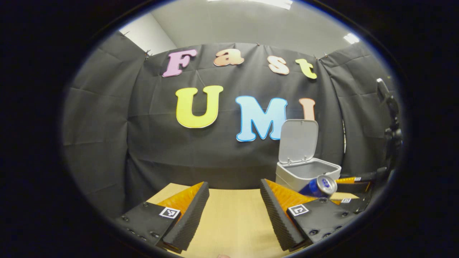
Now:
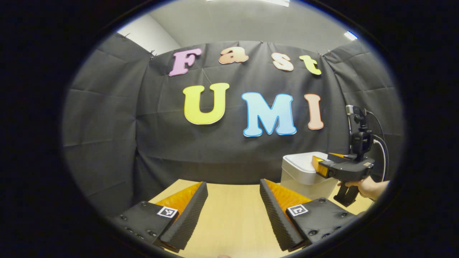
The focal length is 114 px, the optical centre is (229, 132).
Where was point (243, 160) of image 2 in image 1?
[236, 165]
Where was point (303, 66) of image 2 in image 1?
[299, 70]
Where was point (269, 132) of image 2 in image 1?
[263, 136]
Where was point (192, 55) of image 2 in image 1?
[187, 56]
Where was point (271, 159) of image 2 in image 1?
[265, 165]
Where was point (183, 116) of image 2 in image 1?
[175, 119]
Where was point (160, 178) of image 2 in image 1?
[151, 182]
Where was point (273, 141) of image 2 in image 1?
[266, 146]
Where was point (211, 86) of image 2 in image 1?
[204, 89]
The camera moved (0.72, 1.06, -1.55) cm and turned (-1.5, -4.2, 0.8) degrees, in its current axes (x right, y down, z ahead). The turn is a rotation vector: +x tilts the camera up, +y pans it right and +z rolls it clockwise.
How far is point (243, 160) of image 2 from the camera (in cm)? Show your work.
In image 1: (236, 165)
Lens distortion: too large to triangulate
Depth ≈ 70.5 cm
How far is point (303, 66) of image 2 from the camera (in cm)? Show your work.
In image 1: (299, 70)
Lens distortion: too large to triangulate
Depth ≈ 61.0 cm
